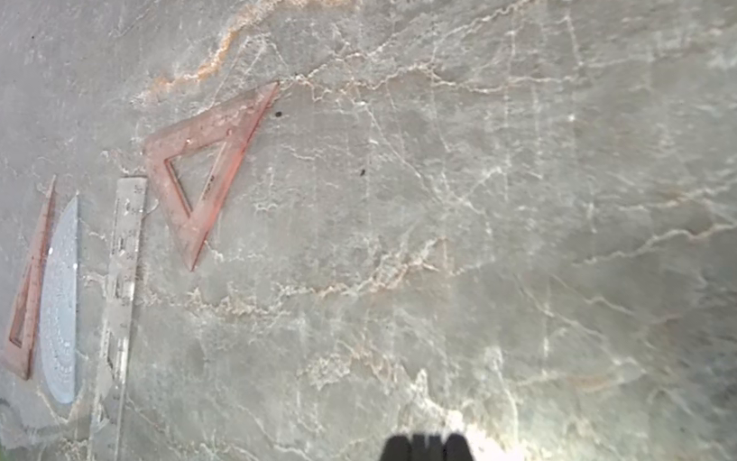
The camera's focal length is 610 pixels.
The distance from the camera to point [335, 127] is 200mm.
A straight line from point [41, 412] to point [120, 443] would be 114mm long.
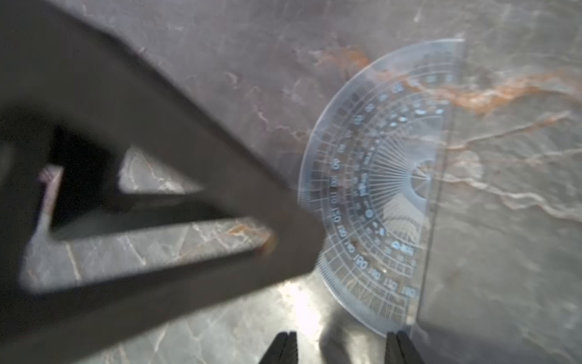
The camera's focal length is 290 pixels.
The distance from the camera to point [338, 30] is 133mm.
A straight line from point [338, 30] to point [385, 157] would be 62mm long.
